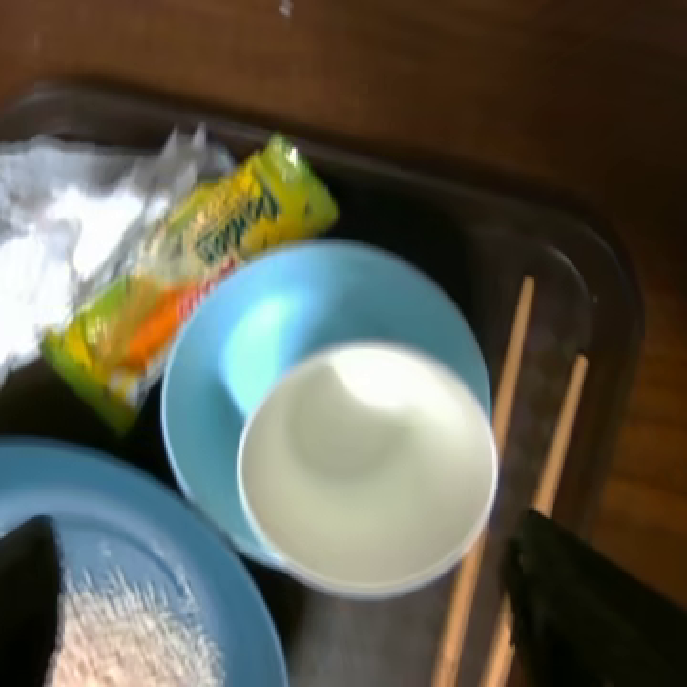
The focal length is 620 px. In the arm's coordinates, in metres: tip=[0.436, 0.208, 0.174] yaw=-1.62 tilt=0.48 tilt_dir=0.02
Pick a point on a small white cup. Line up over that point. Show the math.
Small white cup: at (327, 499)
Where the gripper would land: (286, 464)
Offset right in the picture ≈ 0.014 m
Offset up in the picture ≈ -0.012 m
Picture right, in the arm's axes = (cos(yaw), sin(yaw)) = (cos(-1.62), sin(-1.62)) = (-0.049, -0.999)
Picture up, in the arm's axes = (-sin(yaw), cos(yaw)) = (0.999, -0.049)
Move = offset right × picture right + offset up × picture up = 0.014 × (-0.049, -0.999) + (-0.012) × (0.999, -0.049) = (-0.013, -0.013) m
Goal = tip + move = (0.436, 0.208) + (-0.013, -0.013) = (0.423, 0.195) m
Length of the move = √((-0.013)² + (-0.013)²) = 0.018 m
Lined up to begin with (within 0.02 m)? 0.018 < 0.02, so yes
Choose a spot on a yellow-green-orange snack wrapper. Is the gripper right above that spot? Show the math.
Yellow-green-orange snack wrapper: at (264, 208)
Where the gripper would land: (286, 464)
Offset right in the picture ≈ -0.011 m
Offset up in the picture ≈ 0.099 m
Picture right, in the arm's axes = (cos(yaw), sin(yaw)) = (cos(-1.62), sin(-1.62)) = (-0.049, -0.999)
Picture up, in the arm's axes = (-sin(yaw), cos(yaw)) = (0.999, -0.049)
Move = offset right × picture right + offset up × picture up = -0.011 × (-0.049, -0.999) + 0.099 × (0.999, -0.049) = (0.099, 0.006) m
Goal = tip + move = (0.436, 0.208) + (0.099, 0.006) = (0.535, 0.214) m
Length of the move = √(0.099² + 0.006²) = 0.099 m
Lined up (within 0.02 m)? 0.099 ≥ 0.02, so no
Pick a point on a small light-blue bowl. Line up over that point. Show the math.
Small light-blue bowl: at (327, 294)
Where the gripper would land: (286, 464)
Offset right in the picture ≈ 0.014 m
Offset up in the picture ≈ 0.060 m
Picture right, in the arm's axes = (cos(yaw), sin(yaw)) = (cos(-1.62), sin(-1.62)) = (-0.049, -0.999)
Picture up, in the arm's axes = (-sin(yaw), cos(yaw)) = (0.999, -0.049)
Move = offset right × picture right + offset up × picture up = 0.014 × (-0.049, -0.999) + 0.060 × (0.999, -0.049) = (0.059, -0.017) m
Goal = tip + move = (0.436, 0.208) + (0.059, -0.017) = (0.495, 0.191) m
Length of the move = √(0.059² + (-0.017)²) = 0.061 m
Lined up to begin with (within 0.02 m)? 0.061 ≥ 0.02, so no
